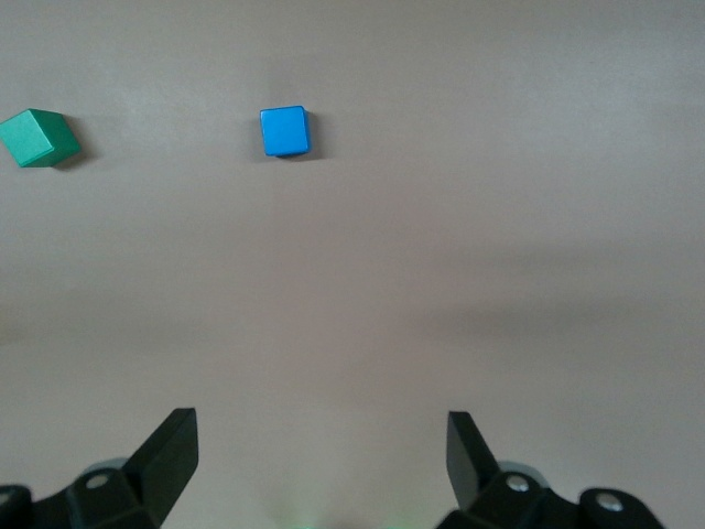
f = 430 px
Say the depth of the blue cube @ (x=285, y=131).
I'd say 472 mm.
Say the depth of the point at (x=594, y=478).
I'd say 635 mm.
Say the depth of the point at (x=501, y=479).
I'd say 107 mm.
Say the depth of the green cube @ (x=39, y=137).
I'd say 469 mm.
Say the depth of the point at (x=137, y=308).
I'd say 570 mm.
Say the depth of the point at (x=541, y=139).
I'd say 522 mm.
